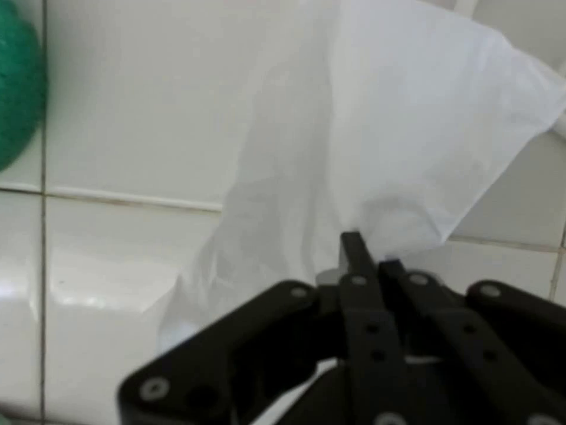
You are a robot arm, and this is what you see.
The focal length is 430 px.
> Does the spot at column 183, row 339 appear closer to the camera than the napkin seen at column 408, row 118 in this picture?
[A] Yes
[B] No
B
